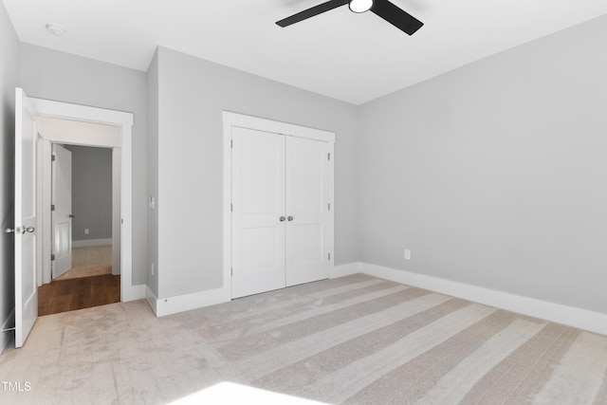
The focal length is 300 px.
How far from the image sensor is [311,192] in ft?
13.7

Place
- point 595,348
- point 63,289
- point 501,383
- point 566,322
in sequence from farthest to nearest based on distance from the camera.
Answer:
point 63,289 > point 566,322 > point 595,348 > point 501,383

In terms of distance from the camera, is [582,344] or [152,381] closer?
[152,381]

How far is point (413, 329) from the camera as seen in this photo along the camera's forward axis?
2590 mm

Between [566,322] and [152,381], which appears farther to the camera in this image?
[566,322]

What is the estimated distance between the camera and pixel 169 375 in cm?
190

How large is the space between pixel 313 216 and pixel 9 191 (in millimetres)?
3142

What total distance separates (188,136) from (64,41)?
140 cm

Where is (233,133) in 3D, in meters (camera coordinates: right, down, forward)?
(-0.81, -0.80, 3.45)

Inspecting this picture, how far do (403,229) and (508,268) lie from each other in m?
1.29

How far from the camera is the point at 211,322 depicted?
2744 mm

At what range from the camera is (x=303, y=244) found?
4082 millimetres

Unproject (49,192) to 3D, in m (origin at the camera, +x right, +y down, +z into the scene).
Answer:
(-3.58, -0.15, 4.19)

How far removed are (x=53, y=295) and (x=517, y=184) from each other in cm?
537

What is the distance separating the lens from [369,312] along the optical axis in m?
2.99

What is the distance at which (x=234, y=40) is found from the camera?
9.47 ft

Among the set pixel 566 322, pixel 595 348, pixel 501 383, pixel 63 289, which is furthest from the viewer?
pixel 63 289

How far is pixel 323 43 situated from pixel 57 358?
340 cm

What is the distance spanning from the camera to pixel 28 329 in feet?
8.07

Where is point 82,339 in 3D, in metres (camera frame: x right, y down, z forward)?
(-1.78, 1.10, 2.40)

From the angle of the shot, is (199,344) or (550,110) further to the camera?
(550,110)

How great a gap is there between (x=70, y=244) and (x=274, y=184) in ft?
12.6

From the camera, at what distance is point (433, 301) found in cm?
332
